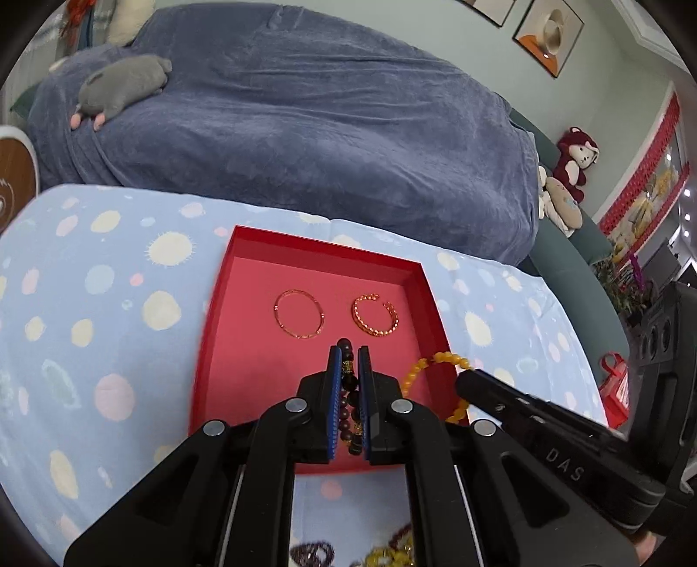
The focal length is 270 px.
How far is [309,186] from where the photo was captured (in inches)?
29.55

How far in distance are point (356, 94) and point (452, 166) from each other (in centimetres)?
50.2

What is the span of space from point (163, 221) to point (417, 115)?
42.78 inches

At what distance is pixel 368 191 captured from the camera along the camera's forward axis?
0.800 meters

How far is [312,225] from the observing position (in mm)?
399

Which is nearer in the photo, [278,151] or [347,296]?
[347,296]

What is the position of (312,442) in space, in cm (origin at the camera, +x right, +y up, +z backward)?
(-1.1, -4.5, -6.6)

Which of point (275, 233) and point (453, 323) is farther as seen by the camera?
point (453, 323)

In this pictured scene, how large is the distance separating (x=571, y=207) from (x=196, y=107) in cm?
213.1

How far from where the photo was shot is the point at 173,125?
0.571m

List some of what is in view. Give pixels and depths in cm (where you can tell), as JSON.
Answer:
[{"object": "red tray", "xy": [321, 246], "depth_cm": 30.7}, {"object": "dark bead bracelet", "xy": [352, 395]}]

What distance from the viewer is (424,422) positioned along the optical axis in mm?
69

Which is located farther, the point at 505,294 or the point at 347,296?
the point at 505,294

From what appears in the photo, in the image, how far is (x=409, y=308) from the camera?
1.144 feet

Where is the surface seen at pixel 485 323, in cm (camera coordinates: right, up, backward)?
(22.2, -6.5, -39.4)

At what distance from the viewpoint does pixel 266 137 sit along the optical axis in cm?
67.3

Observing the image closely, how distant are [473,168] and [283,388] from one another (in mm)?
1215

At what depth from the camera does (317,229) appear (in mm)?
397
